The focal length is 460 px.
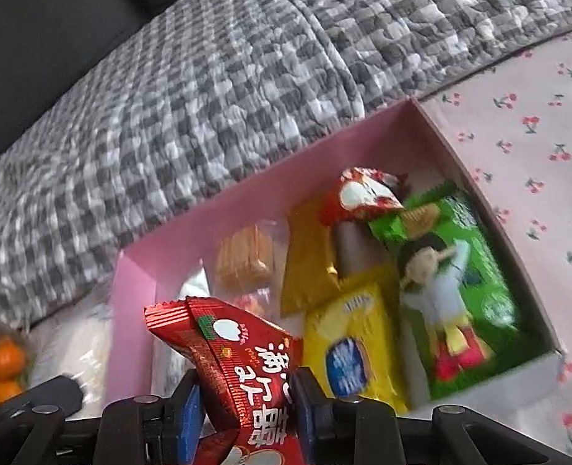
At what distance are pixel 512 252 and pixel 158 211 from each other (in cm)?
27.2

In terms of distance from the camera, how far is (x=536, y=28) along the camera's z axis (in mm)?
285

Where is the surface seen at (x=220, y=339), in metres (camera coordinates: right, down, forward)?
(-0.018, 0.030, 0.126)

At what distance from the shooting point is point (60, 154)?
0.518 m

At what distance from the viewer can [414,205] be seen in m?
0.246

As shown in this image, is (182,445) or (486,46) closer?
(182,445)

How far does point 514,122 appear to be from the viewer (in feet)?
0.932

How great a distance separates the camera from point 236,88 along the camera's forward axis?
0.360 metres

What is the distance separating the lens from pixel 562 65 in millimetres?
278

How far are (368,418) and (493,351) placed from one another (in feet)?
0.379

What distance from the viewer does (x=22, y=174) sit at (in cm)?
59.3

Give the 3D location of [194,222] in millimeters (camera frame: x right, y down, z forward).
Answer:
(-67, -8, 335)

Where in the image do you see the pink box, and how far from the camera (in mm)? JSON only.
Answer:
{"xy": [151, 273], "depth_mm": 362}

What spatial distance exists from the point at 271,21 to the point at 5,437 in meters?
0.407

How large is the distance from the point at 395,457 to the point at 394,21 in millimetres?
331

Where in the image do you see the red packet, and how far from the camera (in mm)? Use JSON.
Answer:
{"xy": [234, 385], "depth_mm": 118}

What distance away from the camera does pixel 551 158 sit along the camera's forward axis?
252mm

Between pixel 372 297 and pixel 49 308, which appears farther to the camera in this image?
pixel 49 308
